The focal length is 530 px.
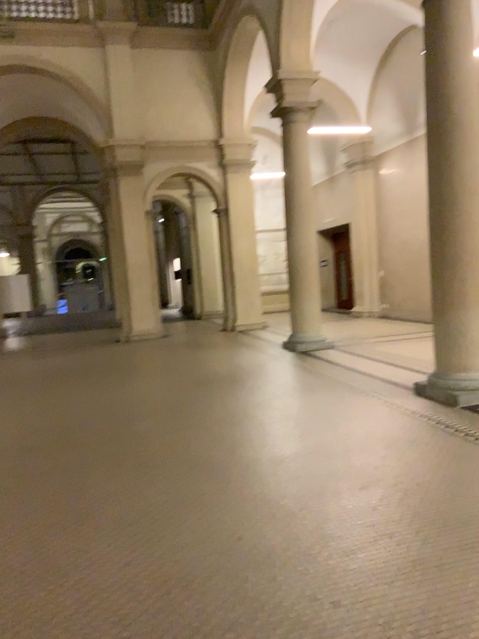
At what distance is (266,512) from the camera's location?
10.3ft

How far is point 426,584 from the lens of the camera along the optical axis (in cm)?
234

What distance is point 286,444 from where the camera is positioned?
432 centimetres

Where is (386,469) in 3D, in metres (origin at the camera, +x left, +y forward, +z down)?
(-1.02, 3.66, 1.08)

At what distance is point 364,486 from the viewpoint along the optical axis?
340cm

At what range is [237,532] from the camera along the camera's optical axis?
9.57 feet

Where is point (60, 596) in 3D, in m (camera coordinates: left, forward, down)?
(0.81, 2.41, 1.29)

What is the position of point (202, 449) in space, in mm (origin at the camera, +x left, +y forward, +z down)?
(296, 4328, 1114)

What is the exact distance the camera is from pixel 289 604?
7.43 feet

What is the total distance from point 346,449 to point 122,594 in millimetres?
2192

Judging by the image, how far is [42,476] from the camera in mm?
3924

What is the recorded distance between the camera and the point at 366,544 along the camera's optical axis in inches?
106

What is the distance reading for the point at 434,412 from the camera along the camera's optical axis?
16.0 feet

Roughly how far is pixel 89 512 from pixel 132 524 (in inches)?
14.4

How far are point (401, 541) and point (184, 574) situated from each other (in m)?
1.10
